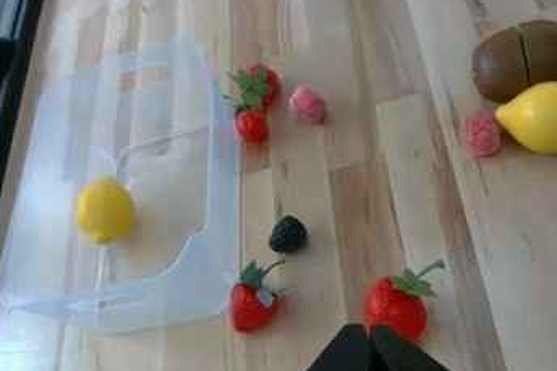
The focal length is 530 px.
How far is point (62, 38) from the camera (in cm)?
55.7
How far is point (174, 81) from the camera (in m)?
0.474
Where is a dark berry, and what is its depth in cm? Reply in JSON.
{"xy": [289, 237], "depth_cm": 35.0}
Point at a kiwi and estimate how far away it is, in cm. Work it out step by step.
Position in the image: (523, 55)
Opposite edges: (512, 28), (532, 85)
Apparent span = √((532 − 512)² + (85 − 28)²) = 60 px
Actual span ≈ 3.8 cm
Depth = focal length × actual span ÷ apparent span = 530 × 3.8 ÷ 60 = 33.6 cm
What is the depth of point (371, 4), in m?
0.441
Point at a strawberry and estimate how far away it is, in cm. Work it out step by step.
Position in the image: (394, 307)
Opposite edges: (372, 285), (422, 300)
Apparent span = √((422 − 372)² + (300 − 285)²) = 52 px
Actual span ≈ 2.9 cm
Depth = focal length × actual span ÷ apparent span = 530 × 2.9 ÷ 52 = 29.6 cm
